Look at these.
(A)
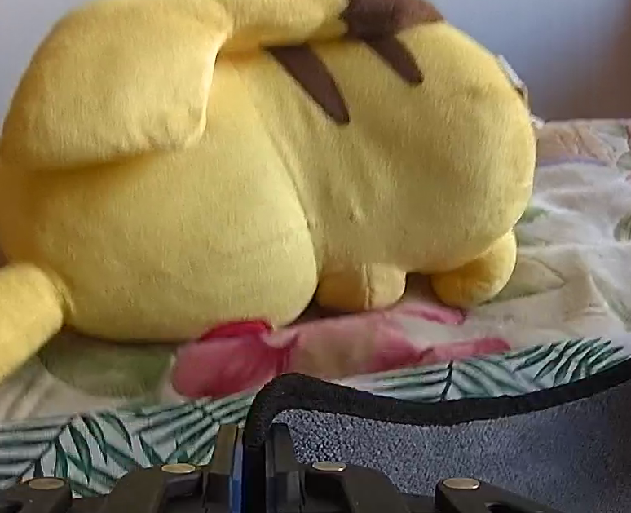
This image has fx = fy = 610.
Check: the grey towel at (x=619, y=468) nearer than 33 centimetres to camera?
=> Yep.
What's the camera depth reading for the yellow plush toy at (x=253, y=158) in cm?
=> 35.1 centimetres.
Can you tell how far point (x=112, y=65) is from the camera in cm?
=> 30.2 centimetres.
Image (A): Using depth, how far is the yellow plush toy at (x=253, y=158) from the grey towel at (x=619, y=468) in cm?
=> 25.5 centimetres.
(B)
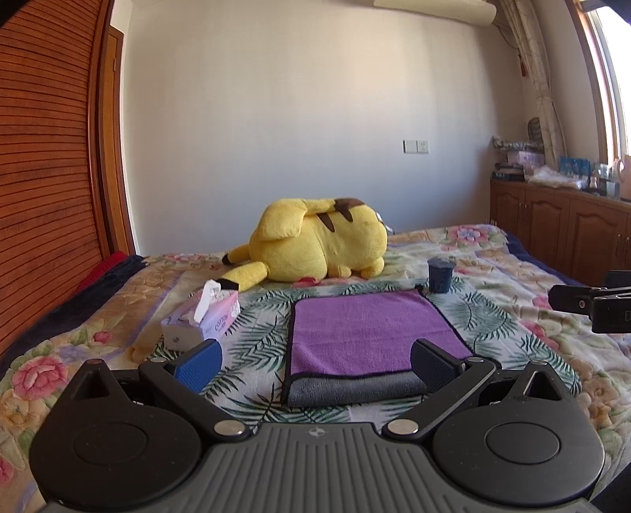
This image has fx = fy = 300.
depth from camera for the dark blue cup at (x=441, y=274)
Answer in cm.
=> 59.7 centimetres.
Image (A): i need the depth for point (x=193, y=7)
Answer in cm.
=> 34.2 centimetres.
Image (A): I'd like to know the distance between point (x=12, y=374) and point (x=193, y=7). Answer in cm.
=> 24.2 centimetres.
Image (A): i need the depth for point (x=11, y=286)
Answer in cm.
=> 30.4 centimetres.
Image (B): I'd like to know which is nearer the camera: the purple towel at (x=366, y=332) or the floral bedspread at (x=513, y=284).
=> The purple towel.
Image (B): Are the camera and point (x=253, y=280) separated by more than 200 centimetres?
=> Nope.
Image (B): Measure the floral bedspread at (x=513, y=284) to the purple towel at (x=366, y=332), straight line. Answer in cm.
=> 46.9 centimetres.
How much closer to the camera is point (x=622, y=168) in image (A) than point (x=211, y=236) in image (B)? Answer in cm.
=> 110.1 centimetres.
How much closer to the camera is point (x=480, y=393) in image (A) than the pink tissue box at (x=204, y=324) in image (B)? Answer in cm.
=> 13.6 centimetres.
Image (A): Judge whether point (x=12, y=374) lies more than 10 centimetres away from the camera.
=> Yep.
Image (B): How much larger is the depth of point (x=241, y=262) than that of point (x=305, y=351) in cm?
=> 47.4 centimetres.
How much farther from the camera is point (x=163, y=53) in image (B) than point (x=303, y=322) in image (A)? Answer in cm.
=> 92.4 centimetres.
